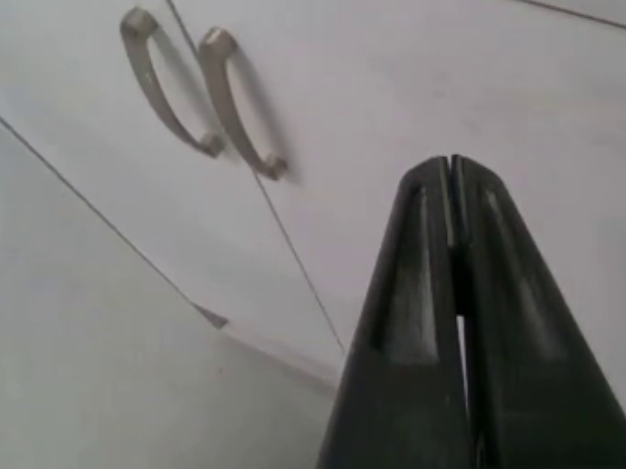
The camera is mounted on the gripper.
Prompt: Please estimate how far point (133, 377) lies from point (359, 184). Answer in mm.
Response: Roughly 868 millimeters in a straight line.

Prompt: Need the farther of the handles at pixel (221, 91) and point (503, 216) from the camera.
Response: Probably the handles at pixel (221, 91).

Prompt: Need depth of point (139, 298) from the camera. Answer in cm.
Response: Point (139, 298) sits about 113.9 centimeters away.

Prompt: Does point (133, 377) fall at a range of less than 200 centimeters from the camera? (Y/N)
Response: Y

